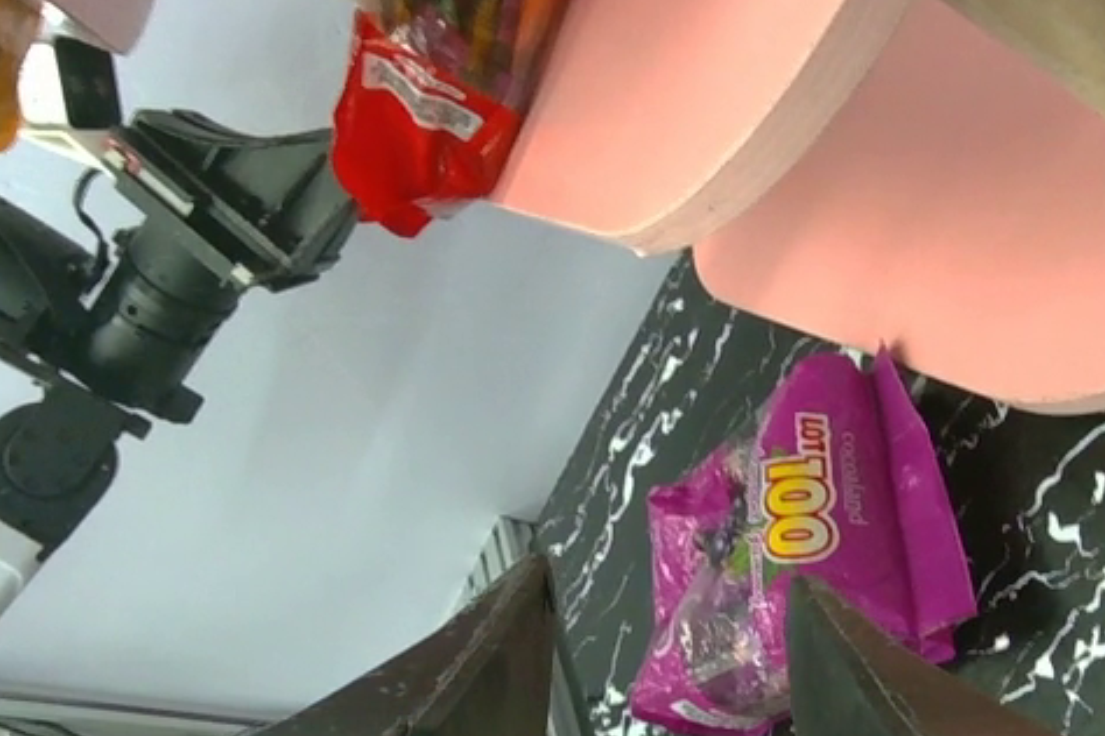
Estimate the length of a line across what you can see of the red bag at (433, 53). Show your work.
Real span: about 6.8 cm
Opposite edges: (355, 36), (534, 76)
Apparent span = sqrt((534 - 355)^2 + (76 - 36)^2) = 183 px
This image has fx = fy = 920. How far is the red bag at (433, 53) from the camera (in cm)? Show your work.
Distance from the camera = focal length * real span / apparent span = 920 * 6.8 / 183 = 34.2 cm
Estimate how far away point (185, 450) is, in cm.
71.1
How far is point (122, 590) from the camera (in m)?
0.77
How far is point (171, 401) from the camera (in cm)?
48.7
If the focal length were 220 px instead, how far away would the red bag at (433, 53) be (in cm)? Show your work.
Distance from the camera = focal length * real span / apparent span = 220 * 6.8 / 183 = 8.2 cm
